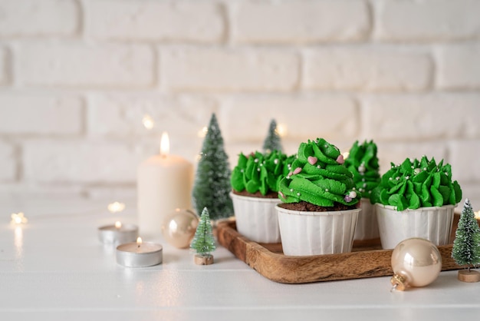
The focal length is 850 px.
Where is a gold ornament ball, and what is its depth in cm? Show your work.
Pixel: (415, 263)
Edge pixels: (392, 285), (434, 245)
Apparent size = sqrt((434 - 392)**2 + (285 - 245)**2) = 58 px
Real size ~ 4.3 cm
Depth = focal length * real size / apparent size = 850 * 4.3 / 58 = 63.0 cm
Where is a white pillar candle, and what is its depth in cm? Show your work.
Pixel: (162, 188)
Edge pixels: (148, 236), (167, 134)
Apparent size = sqrt((167 - 148)**2 + (236 - 134)**2) = 104 px
Real size ~ 10.4 cm
Depth = focal length * real size / apparent size = 850 * 10.4 / 104 = 85.0 cm
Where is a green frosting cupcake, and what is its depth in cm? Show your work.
Pixel: (417, 185)
Edge pixels: (373, 190), (458, 183)
Apparent size = sqrt((458 - 373)**2 + (190 - 183)**2) = 85 px
Real size ~ 7.1 cm
Depth = focal length * real size / apparent size = 850 * 7.1 / 85 = 71.0 cm
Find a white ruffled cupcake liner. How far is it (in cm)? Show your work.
Pixel: (317, 231)
Edge pixels: (280, 232), (354, 230)
Apparent size = sqrt((354 - 280)**2 + (232 - 230)**2) = 74 px
Real size ~ 6.1 cm
Depth = focal length * real size / apparent size = 850 * 6.1 / 74 = 70.1 cm
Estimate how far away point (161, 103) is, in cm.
112.1
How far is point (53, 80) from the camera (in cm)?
111.8
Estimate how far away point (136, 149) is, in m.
1.134
